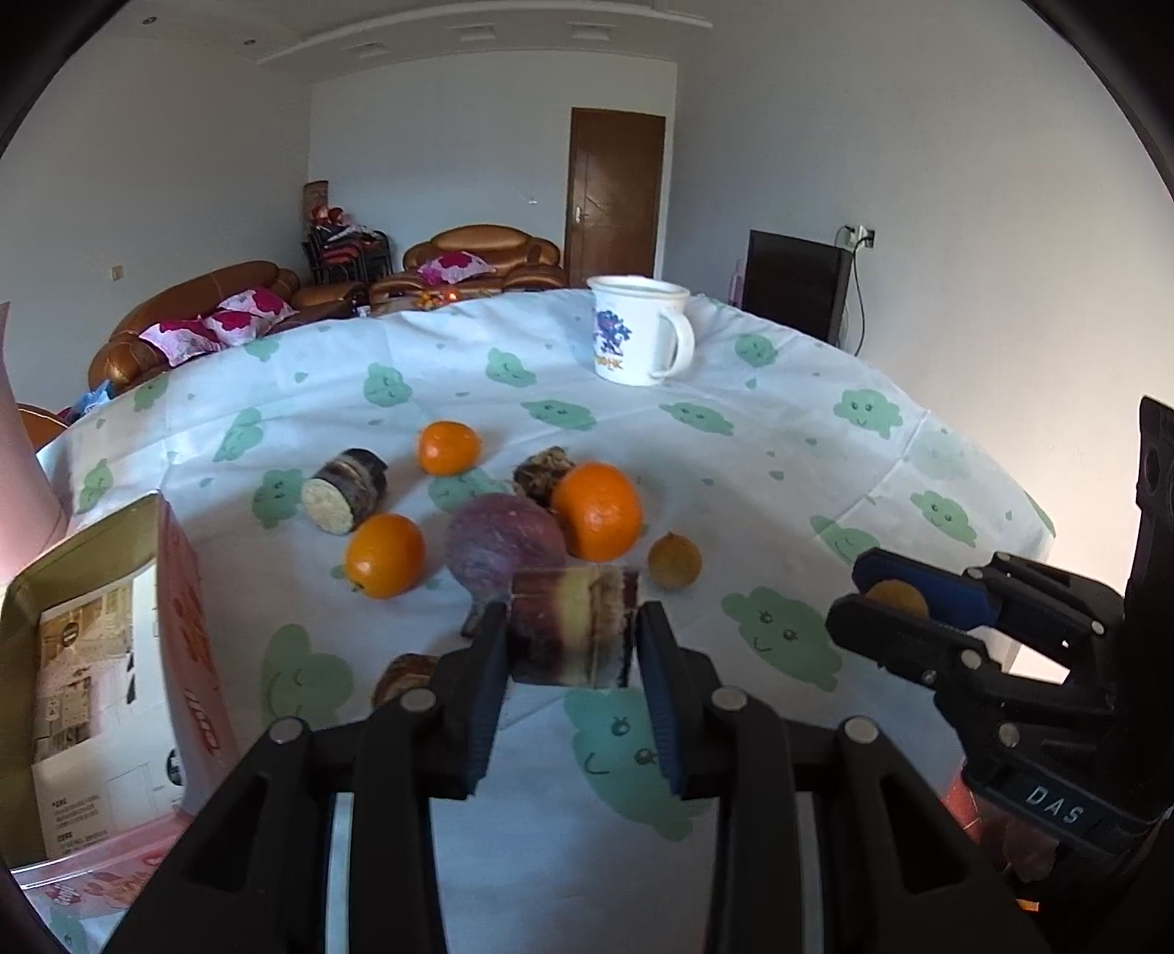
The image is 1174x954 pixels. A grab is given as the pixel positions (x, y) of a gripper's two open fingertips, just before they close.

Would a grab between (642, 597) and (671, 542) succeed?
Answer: Yes

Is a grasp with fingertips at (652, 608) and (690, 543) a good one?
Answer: Yes

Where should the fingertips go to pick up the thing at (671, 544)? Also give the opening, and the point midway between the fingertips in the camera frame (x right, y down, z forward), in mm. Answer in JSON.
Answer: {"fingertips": [[635, 612], [696, 537]], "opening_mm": 64, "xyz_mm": [46, 33, 212]}

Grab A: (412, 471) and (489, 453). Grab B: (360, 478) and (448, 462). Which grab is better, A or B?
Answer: A

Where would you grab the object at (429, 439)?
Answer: [[406, 470], [493, 452]]

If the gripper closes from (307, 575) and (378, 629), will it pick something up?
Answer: No

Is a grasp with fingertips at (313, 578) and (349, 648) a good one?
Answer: No

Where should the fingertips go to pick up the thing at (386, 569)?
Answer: [[325, 585], [459, 571]]

